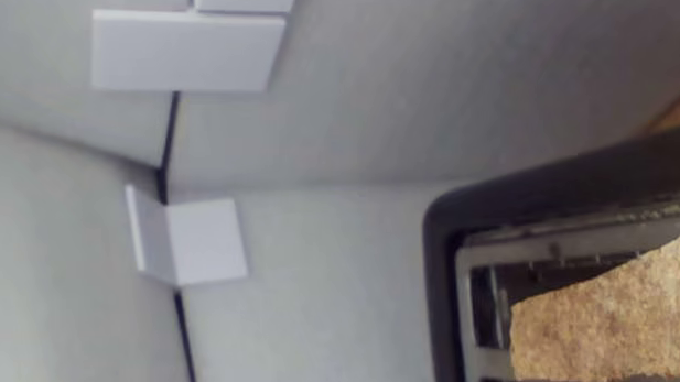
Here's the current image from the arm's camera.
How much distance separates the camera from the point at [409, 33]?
56.4 centimeters.
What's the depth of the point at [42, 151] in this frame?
Depth: 57.1 centimeters.
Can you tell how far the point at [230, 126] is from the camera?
It's roughly 61.4 centimeters from the lens.
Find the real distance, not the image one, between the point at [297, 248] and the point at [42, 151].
Roughly 21.6 centimeters.
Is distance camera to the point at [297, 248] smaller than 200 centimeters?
Yes.
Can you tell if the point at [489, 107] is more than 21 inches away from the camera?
Yes.
